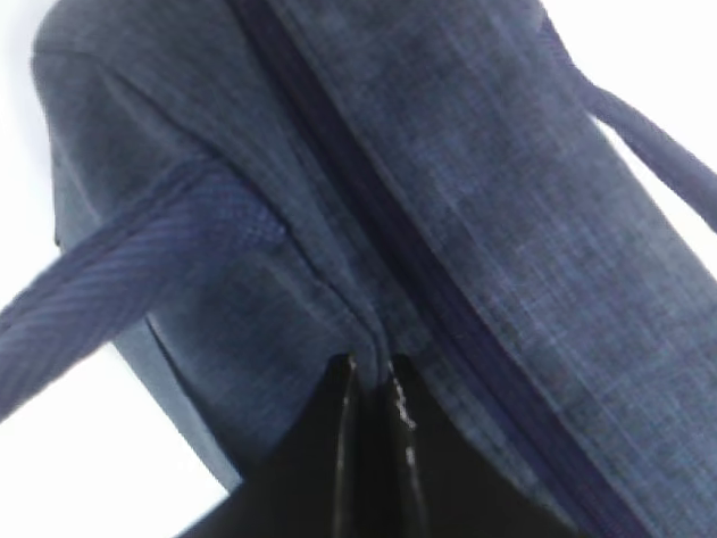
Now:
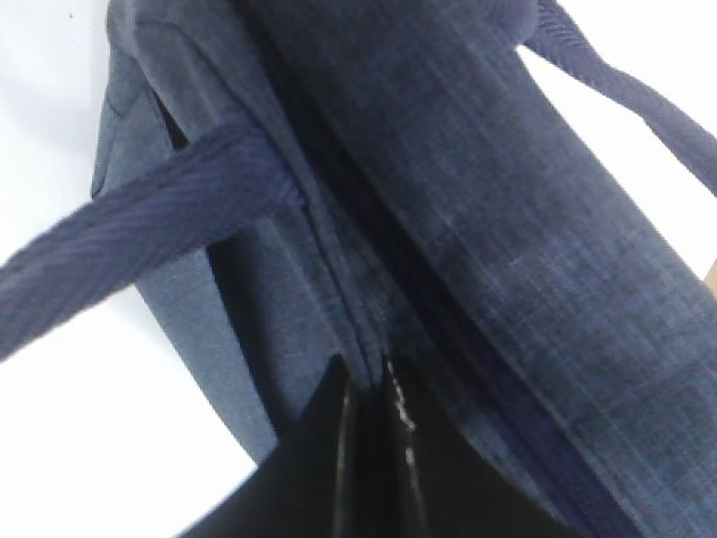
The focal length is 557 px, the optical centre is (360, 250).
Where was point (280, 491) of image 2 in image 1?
on the gripper
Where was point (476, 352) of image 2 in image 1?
moved
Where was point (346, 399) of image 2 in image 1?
on the gripper
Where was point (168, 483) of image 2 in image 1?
out of view
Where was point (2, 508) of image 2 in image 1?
out of view
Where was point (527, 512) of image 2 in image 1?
on the gripper
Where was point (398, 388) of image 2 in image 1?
on the gripper
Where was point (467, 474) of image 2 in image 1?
on the gripper
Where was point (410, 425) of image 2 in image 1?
on the gripper
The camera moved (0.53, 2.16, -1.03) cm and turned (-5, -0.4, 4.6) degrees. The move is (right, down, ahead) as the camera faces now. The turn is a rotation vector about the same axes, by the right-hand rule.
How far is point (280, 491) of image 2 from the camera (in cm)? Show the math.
Same point in image 1: it moves with the camera, so can't triangulate
Depth by eye ≈ 7.1 cm
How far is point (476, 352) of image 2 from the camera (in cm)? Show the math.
Same point in image 1: it moved, so can't triangulate
Depth by eye ≈ 10.7 cm
